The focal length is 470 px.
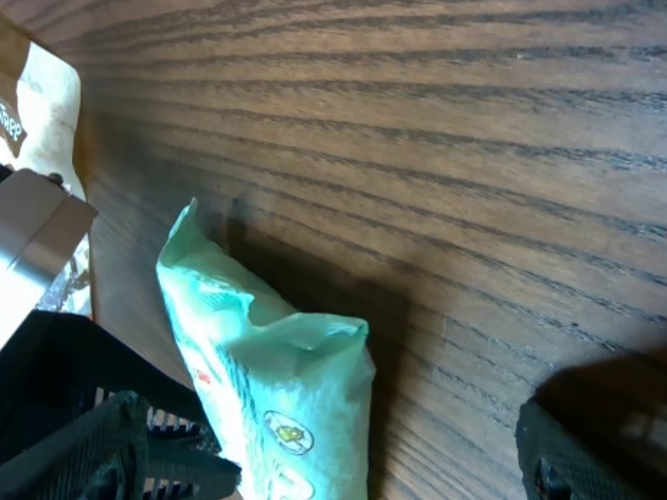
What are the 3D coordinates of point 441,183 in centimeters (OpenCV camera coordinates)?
(2.2, -1.4, 9.6)

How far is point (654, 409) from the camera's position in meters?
0.078

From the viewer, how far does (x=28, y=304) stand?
119 millimetres

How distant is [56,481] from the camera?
62mm

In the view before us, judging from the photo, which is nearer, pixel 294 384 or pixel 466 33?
pixel 466 33

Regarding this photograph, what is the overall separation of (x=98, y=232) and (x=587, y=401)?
9.57 inches

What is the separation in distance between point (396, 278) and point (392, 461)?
0.057 m

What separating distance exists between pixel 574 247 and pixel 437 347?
4.1 cm

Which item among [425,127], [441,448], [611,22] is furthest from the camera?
[441,448]

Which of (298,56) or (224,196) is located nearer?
(298,56)

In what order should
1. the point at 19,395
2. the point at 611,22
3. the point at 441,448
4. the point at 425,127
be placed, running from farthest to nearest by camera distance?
the point at 19,395, the point at 441,448, the point at 425,127, the point at 611,22

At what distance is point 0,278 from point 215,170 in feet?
0.219

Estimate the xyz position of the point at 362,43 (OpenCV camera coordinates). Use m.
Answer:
(0.006, -0.044, 0.100)

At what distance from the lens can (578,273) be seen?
0.266ft

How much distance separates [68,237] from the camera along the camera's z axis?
0.126m

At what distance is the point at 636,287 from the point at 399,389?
0.210ft

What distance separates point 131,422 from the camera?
82 millimetres

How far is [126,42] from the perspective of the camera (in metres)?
0.173

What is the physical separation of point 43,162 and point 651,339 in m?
0.267

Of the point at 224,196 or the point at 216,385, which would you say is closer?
the point at 216,385

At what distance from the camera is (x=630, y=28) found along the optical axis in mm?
66

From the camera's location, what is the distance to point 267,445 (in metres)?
0.119

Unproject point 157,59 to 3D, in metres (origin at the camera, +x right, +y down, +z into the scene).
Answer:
(-0.060, -0.066, 0.161)
